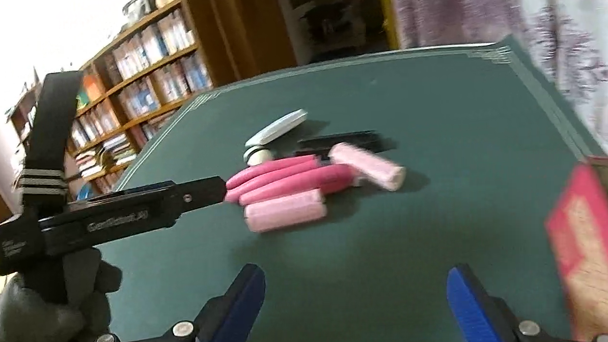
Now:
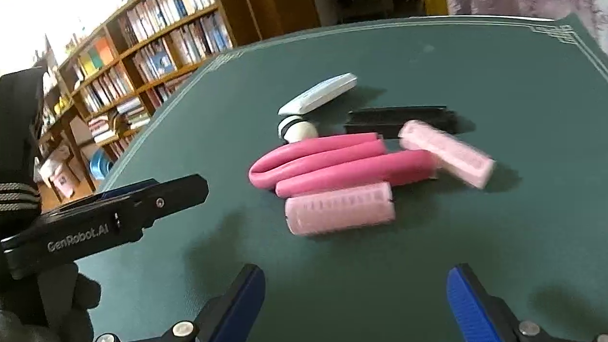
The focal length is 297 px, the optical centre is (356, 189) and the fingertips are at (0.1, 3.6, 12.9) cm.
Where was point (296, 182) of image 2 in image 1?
[254, 194]
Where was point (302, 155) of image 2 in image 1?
[260, 174]
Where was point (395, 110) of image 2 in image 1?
[335, 137]
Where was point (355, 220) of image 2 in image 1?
[296, 218]
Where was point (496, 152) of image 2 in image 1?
[409, 162]
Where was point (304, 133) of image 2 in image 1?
[263, 159]
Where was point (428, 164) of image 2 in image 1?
[349, 174]
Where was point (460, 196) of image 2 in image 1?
[378, 198]
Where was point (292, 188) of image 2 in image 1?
[251, 198]
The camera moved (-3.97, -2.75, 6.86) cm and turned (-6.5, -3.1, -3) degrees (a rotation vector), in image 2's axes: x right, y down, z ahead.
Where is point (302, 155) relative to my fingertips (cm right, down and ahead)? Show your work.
Same point in image 1: (260, 174)
Lens distortion: too large to triangulate
Depth by eye ≈ 23.5 cm
Right of the camera = (x - centre x) × depth / focal length = (302 - 356) × 23.5 / 297 = -4.3 cm
Down from the camera = (y - centre y) × depth / focal length = (155 - 189) × 23.5 / 297 = -2.7 cm
From the fingertips = (right, down, depth) - fingertips = (-4.3, -2.7, 23.5) - (0.1, 3.6, 12.9) = (-4.4, -6.3, 10.6) cm
Between the fingers? no
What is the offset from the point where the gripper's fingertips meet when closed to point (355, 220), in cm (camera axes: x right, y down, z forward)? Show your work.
Same point in image 1: (296, 218)
Lens distortion: small
With the camera's turn undone = (296, 218) rotated by (6.5, 3.1, 3) degrees = (312, 181)
Disparity in x = 312 - 355 = -43 px
Pixels from centre = 312 - 356 = -44 px
Depth = (focal length × move right - pixels from centre × move ahead) / disparity = (297 × (-3.97) - (-44) × 6.86) / (-43) = (-1179.09 - (-301.84)) / (-43) = -877.25 / (-43) = 20.4 cm
Right of the camera = (x - centre x) × depth / focal length = (355 - 356) × 20.4 / 297 = -0.1 cm
Down from the camera = (y - centre y) × depth / focal length = (220 - 189) × 20.4 / 297 = 2.1 cm
From the fingertips = (right, down, depth) - fingertips = (-0.1, 2.1, 20.4) - (0.1, 3.6, 12.9) = (-0.2, -1.5, 7.5) cm
Between the fingers? no
